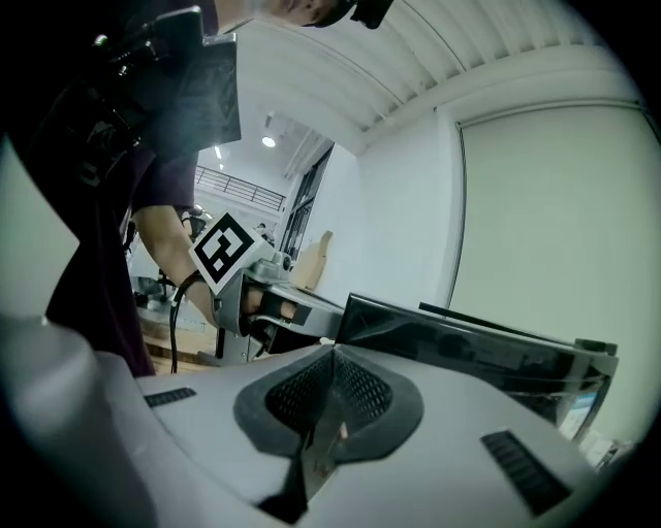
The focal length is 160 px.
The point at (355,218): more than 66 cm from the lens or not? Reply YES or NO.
YES
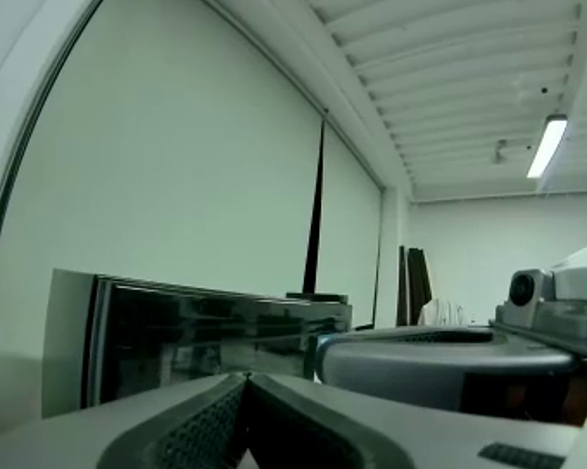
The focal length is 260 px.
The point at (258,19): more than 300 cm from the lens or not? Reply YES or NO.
NO
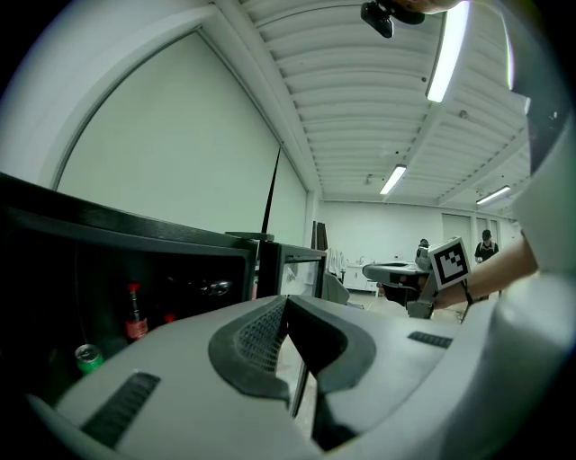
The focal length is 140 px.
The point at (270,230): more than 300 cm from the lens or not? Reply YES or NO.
NO
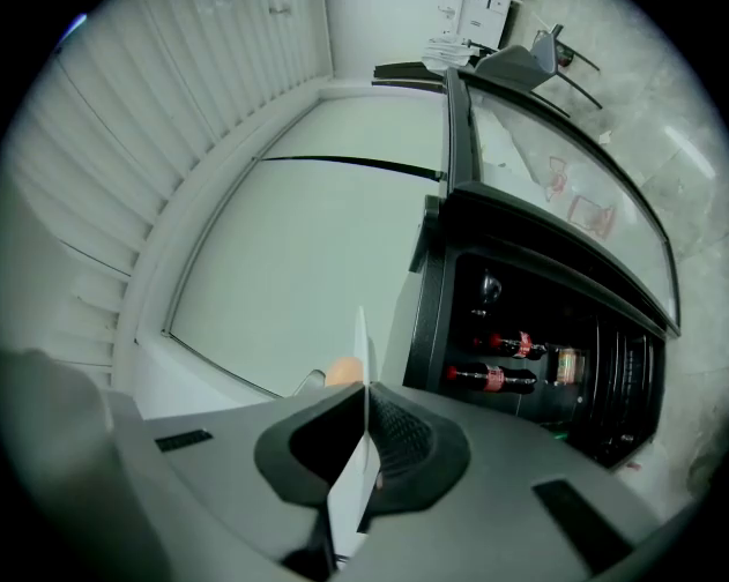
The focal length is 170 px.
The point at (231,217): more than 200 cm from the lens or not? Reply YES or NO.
NO
